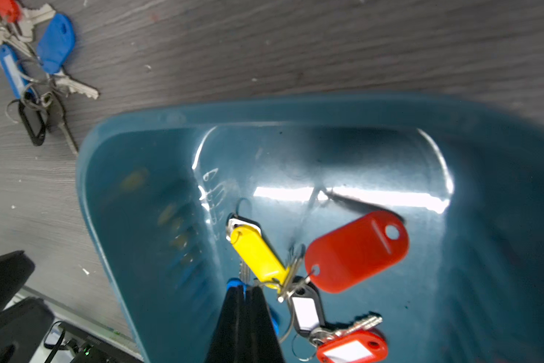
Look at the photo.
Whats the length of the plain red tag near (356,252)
5.3 centimeters.

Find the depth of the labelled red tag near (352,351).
16.2 centimeters.

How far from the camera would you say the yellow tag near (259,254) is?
16.1 centimeters.

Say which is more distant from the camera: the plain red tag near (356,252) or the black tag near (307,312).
The black tag.

